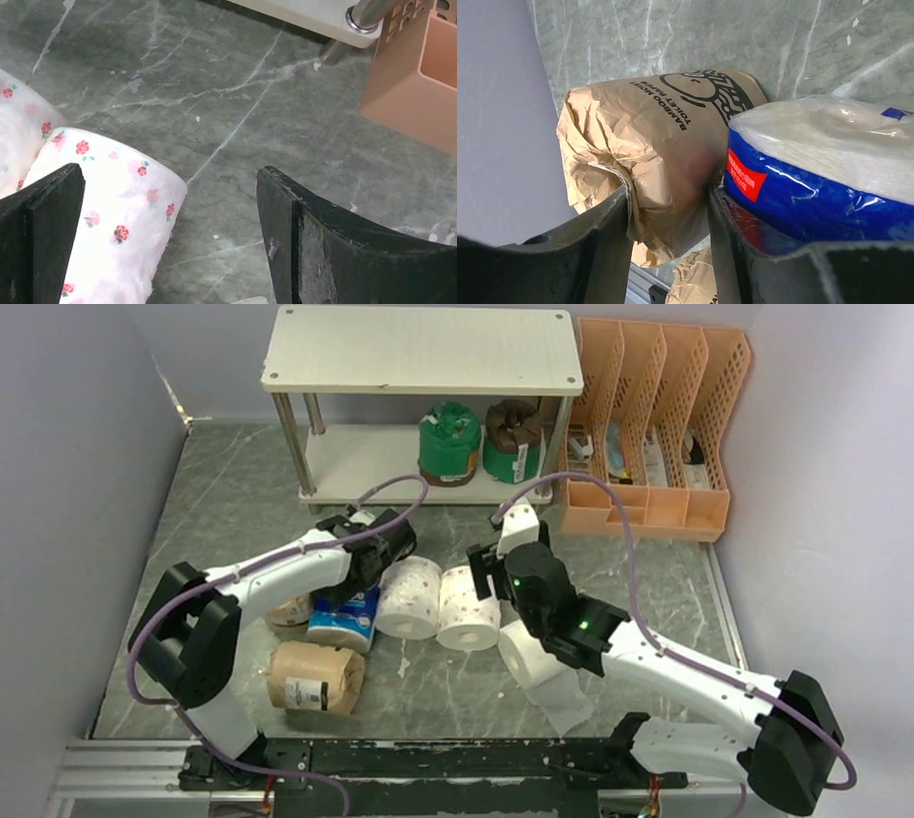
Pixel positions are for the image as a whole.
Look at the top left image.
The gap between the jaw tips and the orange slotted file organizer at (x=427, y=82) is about 10.0 inches.
